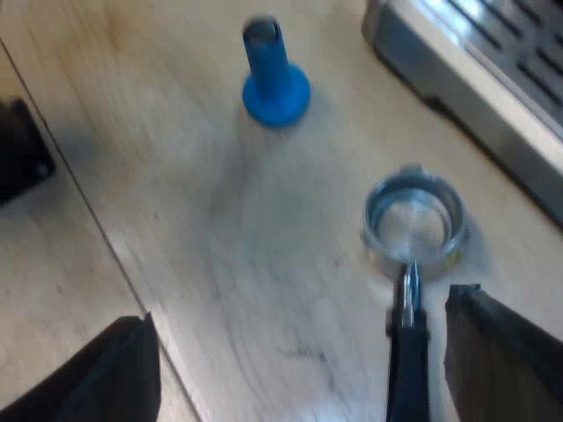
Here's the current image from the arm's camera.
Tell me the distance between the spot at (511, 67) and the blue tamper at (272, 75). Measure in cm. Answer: 15.0
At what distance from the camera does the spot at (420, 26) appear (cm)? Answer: 34.7
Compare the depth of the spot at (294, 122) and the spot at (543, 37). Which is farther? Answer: spot at (294, 122)
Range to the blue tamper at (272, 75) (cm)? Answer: 36.3
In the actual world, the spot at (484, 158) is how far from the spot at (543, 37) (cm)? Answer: 8.2
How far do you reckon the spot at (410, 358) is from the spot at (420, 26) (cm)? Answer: 20.7
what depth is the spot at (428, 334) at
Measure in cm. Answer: 31.9
